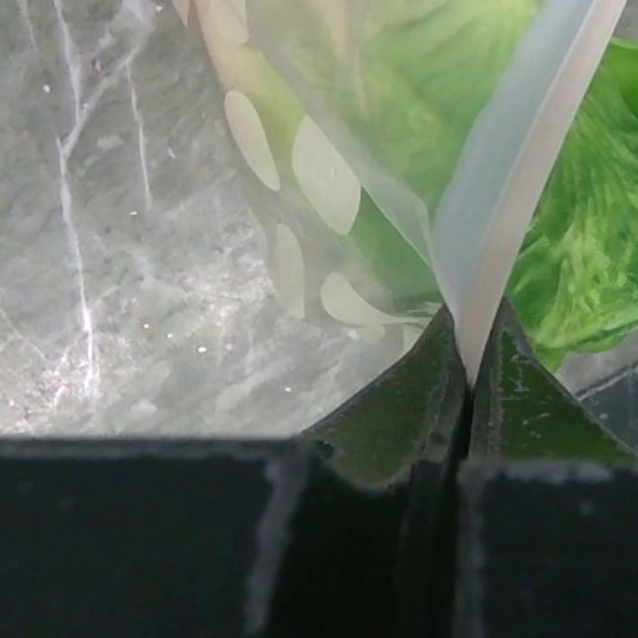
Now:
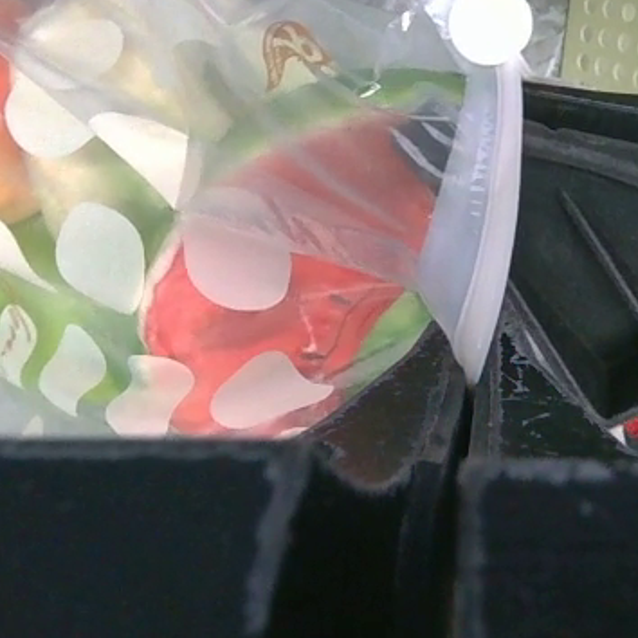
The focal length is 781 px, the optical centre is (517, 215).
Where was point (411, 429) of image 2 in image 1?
on the gripper
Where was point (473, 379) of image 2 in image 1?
on the gripper
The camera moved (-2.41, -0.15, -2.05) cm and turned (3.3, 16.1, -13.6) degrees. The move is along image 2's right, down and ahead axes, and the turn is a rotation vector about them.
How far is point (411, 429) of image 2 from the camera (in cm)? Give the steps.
Match in image 1: it moves with the camera, so can't triangulate
Estimated depth ≈ 8.3 cm
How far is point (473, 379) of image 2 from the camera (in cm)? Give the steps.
Match in image 1: it moves with the camera, so can't triangulate
Estimated depth ≈ 10.0 cm
